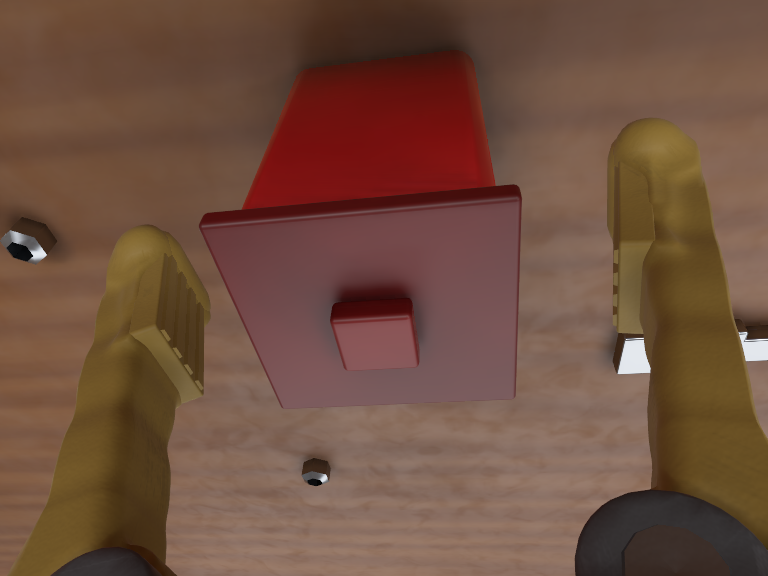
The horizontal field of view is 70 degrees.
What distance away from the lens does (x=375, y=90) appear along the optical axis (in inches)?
9.41

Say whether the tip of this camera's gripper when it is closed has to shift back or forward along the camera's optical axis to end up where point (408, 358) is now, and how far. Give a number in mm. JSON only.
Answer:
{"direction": "forward", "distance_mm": 60}

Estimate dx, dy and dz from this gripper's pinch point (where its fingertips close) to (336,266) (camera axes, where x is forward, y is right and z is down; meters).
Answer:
(0.045, -0.017, 0.008)

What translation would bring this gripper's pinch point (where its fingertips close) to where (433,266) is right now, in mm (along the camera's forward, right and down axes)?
(43, 15, 9)

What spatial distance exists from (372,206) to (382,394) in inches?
3.62

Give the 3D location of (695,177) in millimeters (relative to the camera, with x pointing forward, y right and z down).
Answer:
(103, 58, -21)

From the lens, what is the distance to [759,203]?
0.315 meters

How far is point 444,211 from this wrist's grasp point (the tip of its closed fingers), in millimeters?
34

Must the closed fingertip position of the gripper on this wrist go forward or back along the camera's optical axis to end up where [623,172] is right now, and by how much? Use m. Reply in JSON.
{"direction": "back", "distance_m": 0.027}

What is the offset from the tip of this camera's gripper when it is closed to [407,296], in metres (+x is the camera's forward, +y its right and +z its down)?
(0.053, 0.007, 0.018)

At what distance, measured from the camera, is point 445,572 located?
2.349 ft

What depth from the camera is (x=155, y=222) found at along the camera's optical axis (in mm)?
346

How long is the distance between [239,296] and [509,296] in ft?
0.305

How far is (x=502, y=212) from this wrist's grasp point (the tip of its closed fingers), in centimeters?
4.4

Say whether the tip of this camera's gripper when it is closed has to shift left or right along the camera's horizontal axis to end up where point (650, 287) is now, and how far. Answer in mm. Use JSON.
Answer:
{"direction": "right", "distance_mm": 41}

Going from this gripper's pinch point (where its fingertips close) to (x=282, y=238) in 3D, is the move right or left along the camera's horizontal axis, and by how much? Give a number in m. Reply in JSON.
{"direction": "left", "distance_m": 0.033}

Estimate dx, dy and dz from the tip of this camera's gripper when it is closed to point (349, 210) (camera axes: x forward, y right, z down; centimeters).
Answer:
(3.1, -1.1, -0.8)

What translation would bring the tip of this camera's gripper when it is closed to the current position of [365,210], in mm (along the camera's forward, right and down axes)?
(30, -7, -8)

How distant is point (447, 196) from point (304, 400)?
114mm

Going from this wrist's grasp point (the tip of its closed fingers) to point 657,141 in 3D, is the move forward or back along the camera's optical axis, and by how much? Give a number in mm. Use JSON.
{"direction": "back", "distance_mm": 28}
